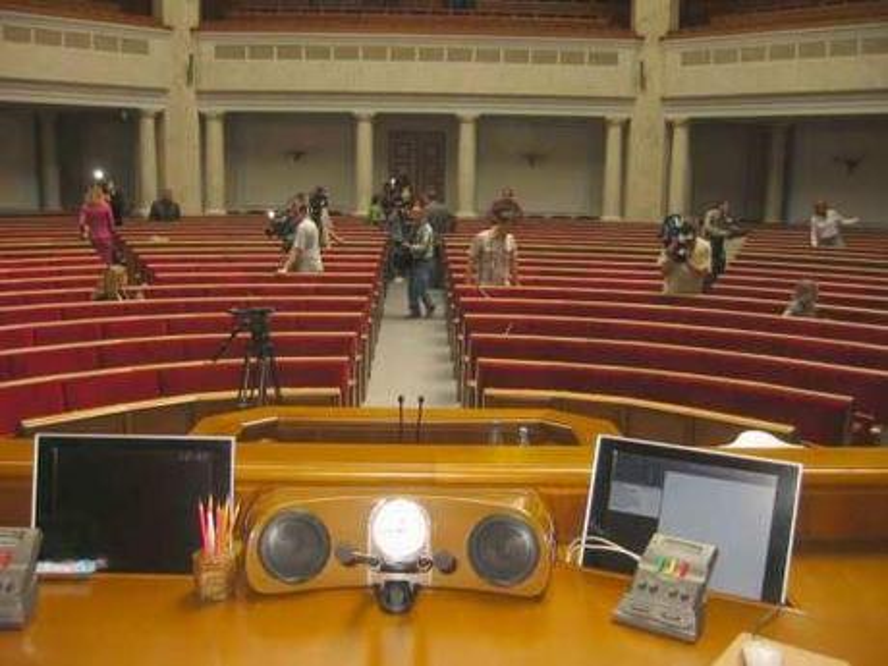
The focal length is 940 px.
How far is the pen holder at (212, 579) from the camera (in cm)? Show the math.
Opposite edges: (214, 553), (214, 601)
Real span parallel to the image plane ~ 10.7 cm
Apparent span = 601 - 553 = 48 px
Depth = focal length * real span / apparent span = 940 * 10.7 / 48 = 209.5 cm
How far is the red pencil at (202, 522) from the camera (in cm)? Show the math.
Opposite edges: (200, 500), (204, 550)
Real span parallel to the image plane ~ 11.4 cm
Apparent span = sqrt((204 - 200)**2 + (550 - 500)**2) = 50 px
Depth = focal length * real span / apparent span = 940 * 11.4 / 50 = 214.3 cm
